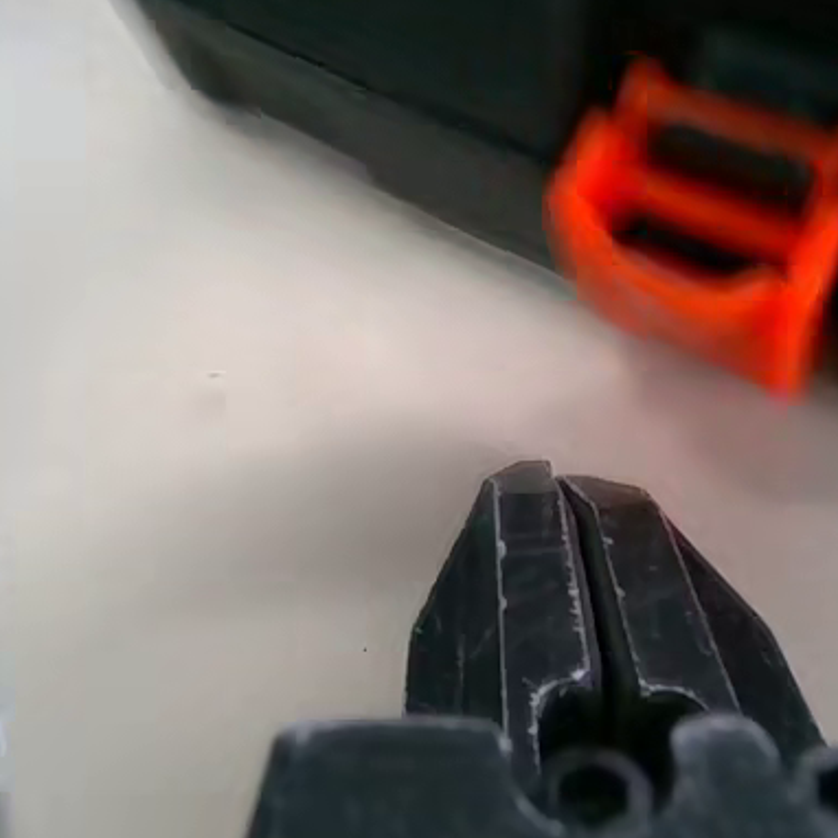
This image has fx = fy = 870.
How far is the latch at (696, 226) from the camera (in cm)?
9.0
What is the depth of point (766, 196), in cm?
9.2
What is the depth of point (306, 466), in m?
0.12
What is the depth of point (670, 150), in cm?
9.4
